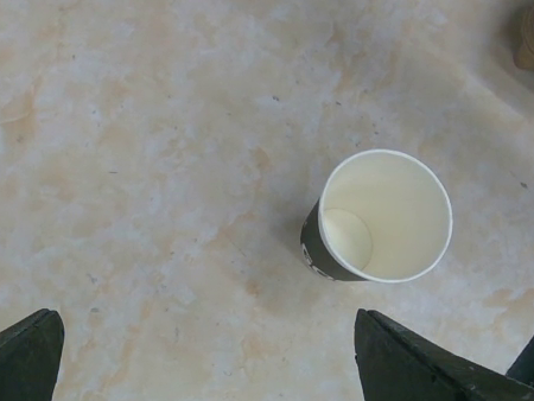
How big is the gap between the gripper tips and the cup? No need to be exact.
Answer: The cup is 310 mm away.
